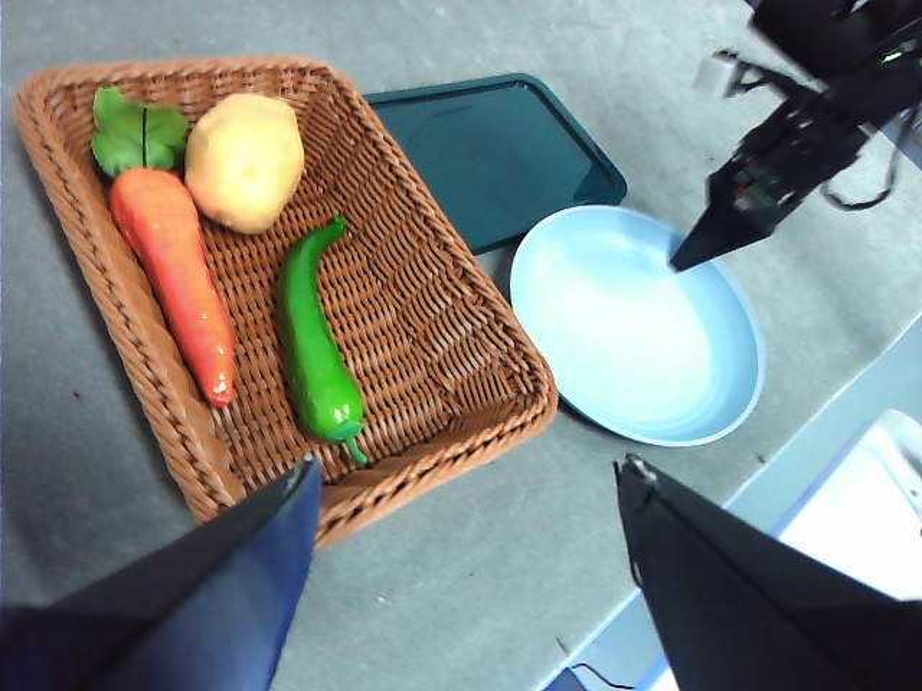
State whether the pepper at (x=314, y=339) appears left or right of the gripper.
left

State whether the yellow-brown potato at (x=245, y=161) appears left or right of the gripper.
left

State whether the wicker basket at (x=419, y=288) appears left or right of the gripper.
left

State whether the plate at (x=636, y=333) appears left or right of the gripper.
right

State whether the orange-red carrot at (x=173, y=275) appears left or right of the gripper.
left

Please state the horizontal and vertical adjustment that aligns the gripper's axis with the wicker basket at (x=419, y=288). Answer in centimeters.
3.3 left; 3.6 down

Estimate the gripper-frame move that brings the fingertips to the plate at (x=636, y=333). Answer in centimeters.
12.2 right; 9.2 down; 35.9 forward

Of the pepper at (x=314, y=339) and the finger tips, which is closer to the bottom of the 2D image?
the finger tips

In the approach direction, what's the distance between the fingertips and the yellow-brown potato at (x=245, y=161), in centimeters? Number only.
25.9

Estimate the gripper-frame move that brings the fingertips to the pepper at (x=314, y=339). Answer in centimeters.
8.2 left; 4.3 down; 21.1 forward

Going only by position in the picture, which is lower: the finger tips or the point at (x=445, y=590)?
the point at (x=445, y=590)

